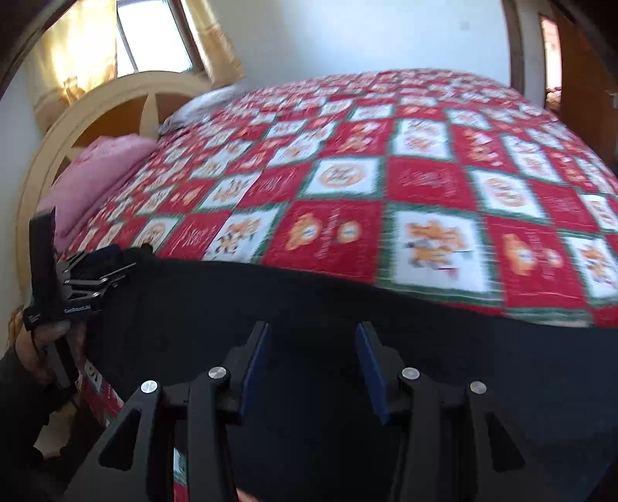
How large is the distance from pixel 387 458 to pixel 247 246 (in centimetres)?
20.8

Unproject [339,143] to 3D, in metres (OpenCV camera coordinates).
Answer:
(0.042, -0.187, 0.329)

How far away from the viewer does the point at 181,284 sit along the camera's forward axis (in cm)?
19.3

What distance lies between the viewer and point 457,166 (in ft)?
0.777

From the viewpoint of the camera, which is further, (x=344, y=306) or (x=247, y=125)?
(x=247, y=125)

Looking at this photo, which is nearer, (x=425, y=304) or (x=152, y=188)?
(x=425, y=304)

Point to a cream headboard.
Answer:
(115, 100)

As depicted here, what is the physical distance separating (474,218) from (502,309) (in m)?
0.095

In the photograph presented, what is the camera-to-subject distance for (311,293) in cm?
16.1

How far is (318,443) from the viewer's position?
0.101 meters

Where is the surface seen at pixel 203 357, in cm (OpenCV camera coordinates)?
(-7.7, 6.5, 14.7)

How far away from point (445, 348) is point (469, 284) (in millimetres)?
56

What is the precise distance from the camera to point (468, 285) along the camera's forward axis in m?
0.143

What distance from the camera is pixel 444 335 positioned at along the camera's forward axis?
12.2cm

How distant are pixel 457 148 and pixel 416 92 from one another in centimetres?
39.8

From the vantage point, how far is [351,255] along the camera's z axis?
0.606ft

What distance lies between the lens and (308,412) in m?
0.113

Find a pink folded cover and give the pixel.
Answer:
(96, 170)
